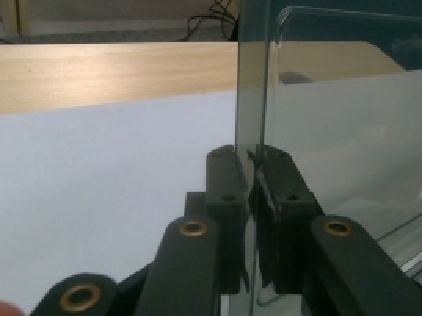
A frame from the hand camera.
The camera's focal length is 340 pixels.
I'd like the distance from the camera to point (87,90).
26.9 centimetres.
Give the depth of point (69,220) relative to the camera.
17.3 centimetres.
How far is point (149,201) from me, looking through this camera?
19.5 centimetres.
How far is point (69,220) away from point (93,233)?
1.4 centimetres.
